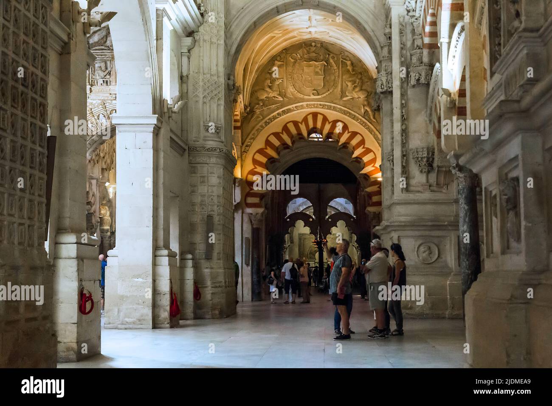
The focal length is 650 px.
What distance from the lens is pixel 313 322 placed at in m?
12.1

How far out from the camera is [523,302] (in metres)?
4.80

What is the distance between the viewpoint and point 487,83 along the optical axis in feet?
20.0

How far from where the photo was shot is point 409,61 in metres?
14.5

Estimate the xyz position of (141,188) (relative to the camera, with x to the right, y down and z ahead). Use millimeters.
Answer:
(-2286, -249, 11125)

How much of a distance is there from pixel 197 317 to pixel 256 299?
7917mm

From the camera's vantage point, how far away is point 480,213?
46.6 ft

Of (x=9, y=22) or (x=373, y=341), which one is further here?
(x=373, y=341)

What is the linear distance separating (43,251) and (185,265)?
7.53m

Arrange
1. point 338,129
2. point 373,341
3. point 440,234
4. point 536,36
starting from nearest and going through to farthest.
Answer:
point 536,36 < point 373,341 < point 440,234 < point 338,129

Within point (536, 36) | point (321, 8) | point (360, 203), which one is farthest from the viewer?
point (360, 203)

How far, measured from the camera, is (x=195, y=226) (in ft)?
45.5

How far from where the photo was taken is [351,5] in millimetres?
16078

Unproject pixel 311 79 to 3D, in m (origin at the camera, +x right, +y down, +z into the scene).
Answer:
(1.18, -4.07, 21.50)

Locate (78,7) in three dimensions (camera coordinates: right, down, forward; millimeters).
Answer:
(-2272, -2253, 7520)

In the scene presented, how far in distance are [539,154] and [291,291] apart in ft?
47.9

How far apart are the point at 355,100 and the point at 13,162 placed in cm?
1717

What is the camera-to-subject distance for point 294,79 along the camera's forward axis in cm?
2159

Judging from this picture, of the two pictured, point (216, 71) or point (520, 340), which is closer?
point (520, 340)

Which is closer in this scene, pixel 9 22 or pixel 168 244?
pixel 9 22

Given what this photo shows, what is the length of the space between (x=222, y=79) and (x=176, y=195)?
2943mm

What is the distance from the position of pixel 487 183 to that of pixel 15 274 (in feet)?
13.6

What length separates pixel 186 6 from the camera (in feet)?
42.4
